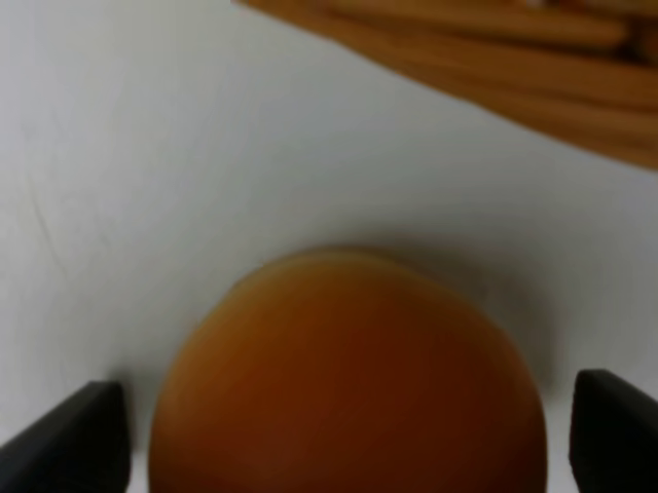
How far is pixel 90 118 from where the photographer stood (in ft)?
0.350

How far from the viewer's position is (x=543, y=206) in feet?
0.397

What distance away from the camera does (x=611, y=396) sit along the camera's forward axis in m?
0.103

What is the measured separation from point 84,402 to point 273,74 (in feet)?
0.213

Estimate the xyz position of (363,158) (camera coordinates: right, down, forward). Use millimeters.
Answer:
(6, -17, 114)

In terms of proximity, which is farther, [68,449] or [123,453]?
[123,453]

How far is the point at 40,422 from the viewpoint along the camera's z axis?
0.099m

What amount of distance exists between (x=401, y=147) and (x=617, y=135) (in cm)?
4.1

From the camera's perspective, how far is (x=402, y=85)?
0.112m

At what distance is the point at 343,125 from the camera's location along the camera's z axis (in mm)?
112

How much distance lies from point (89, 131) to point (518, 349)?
0.092m

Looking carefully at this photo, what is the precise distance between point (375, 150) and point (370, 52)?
0.017 metres

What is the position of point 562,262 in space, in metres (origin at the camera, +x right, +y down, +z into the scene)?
(0.047, 0.002, 0.124)

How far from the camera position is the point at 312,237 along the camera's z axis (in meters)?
0.117

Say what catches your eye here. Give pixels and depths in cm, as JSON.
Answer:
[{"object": "peach", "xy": [345, 371], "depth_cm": 8.6}]

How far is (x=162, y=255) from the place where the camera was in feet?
0.374

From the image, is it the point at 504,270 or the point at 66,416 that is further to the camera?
the point at 504,270
